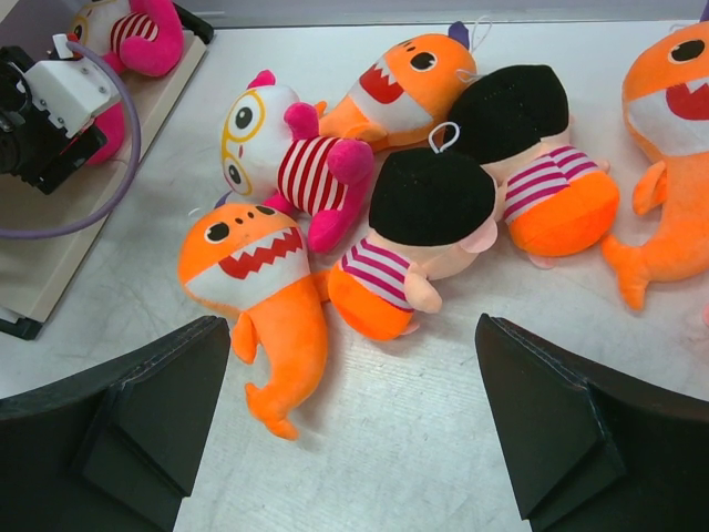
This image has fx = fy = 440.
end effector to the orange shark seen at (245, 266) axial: 16.3 cm.
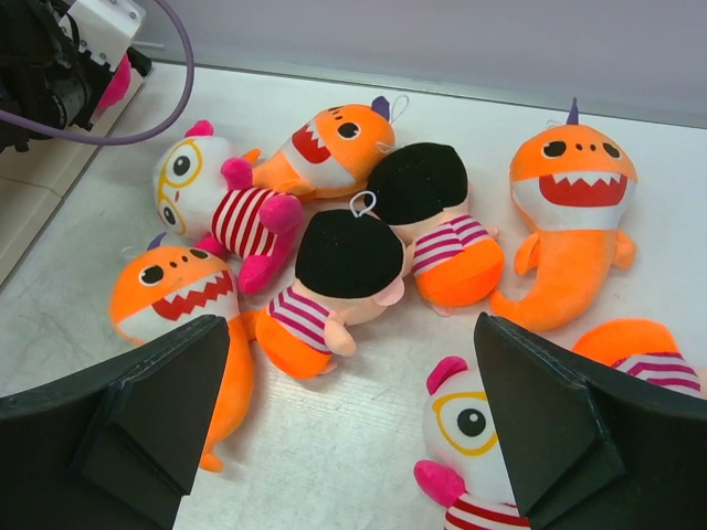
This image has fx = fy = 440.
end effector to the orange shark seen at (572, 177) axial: 23.6 cm.
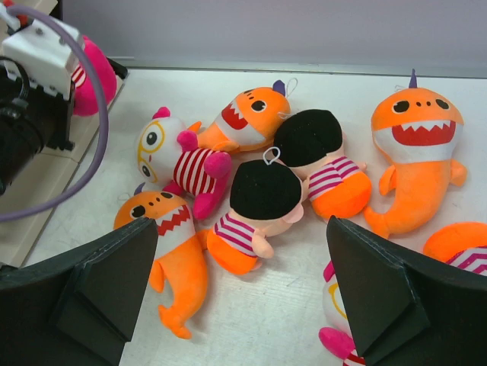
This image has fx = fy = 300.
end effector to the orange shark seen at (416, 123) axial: 23.2 cm.
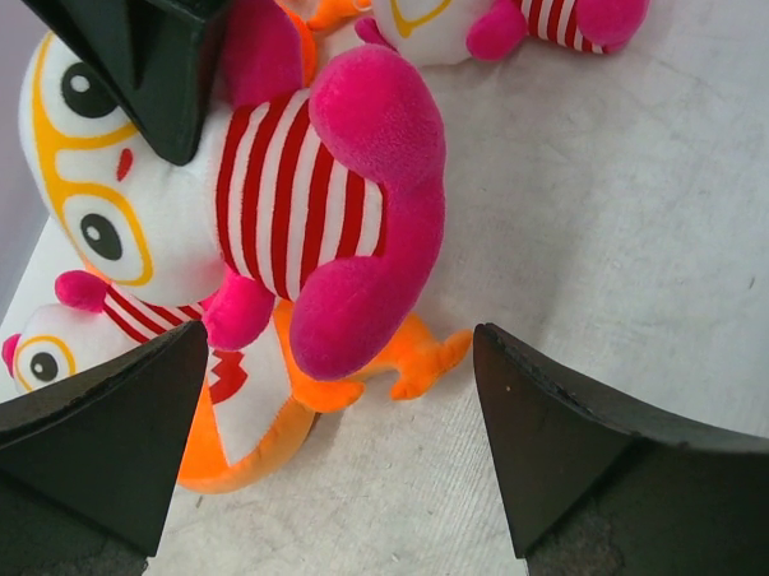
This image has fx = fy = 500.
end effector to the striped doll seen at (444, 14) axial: 25.0 cm.
